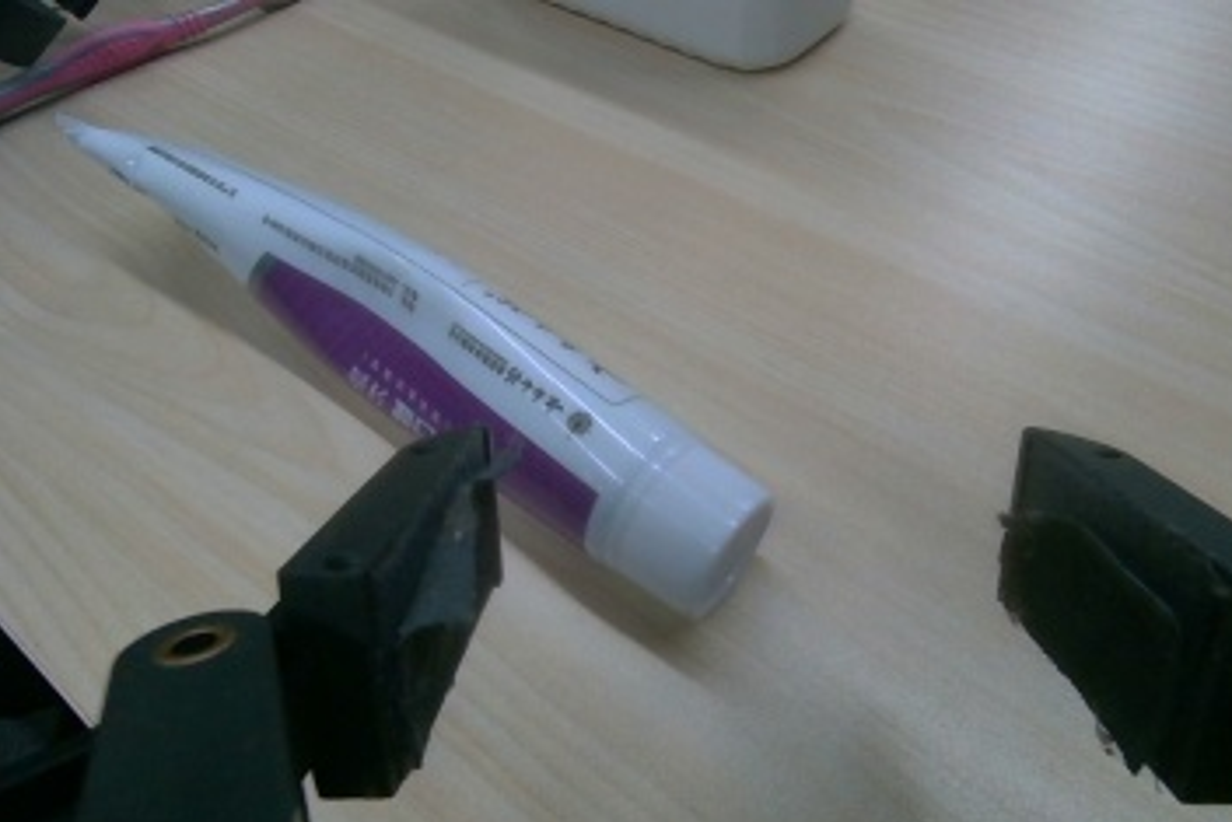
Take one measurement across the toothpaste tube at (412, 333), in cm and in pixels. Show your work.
Real size ≈ 3.6 cm
Endpoints: (367, 399), (459, 266)
Size in the image = √((459 − 367)² + (399 − 266)²) = 162 px
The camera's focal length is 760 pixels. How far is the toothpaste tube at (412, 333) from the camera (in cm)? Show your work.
Distance from the camera = focal length × real size / size in the image = 760 × 3.6 / 162 = 16.9 cm
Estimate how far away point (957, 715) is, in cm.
13.7
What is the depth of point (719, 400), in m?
0.179
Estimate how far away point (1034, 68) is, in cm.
26.0
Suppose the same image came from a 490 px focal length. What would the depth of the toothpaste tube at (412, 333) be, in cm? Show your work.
Distance from the camera = focal length × real size / size in the image = 490 × 3.6 / 162 = 10.9 cm
